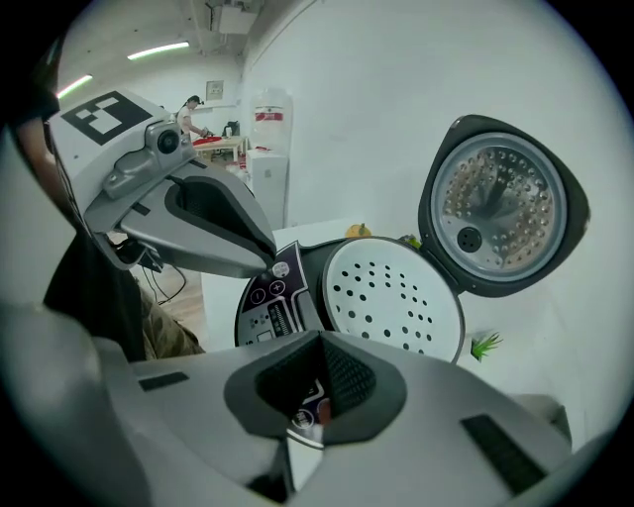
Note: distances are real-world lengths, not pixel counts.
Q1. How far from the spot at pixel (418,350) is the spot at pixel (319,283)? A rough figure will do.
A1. Around 185 mm.

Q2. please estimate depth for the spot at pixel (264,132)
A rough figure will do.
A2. Around 883 mm.

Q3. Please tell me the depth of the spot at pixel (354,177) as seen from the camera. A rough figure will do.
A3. Around 593 mm.

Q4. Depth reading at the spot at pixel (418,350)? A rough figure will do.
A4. Around 178 mm.

